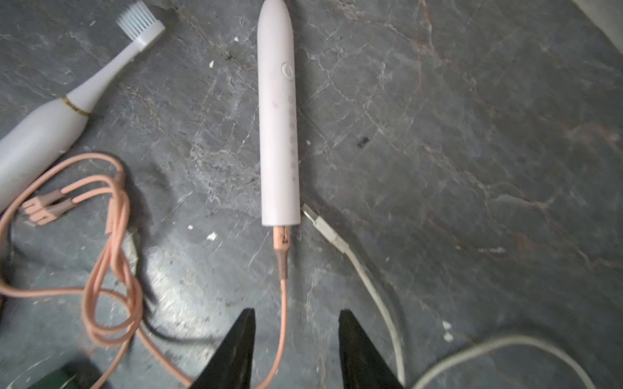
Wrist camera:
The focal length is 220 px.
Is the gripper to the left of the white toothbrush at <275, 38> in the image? No
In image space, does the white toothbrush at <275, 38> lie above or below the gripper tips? Above
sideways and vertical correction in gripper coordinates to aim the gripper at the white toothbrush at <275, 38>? Left: 1.6 cm, up: 10.8 cm
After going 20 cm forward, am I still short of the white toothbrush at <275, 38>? No
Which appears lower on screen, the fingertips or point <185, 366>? Point <185, 366>
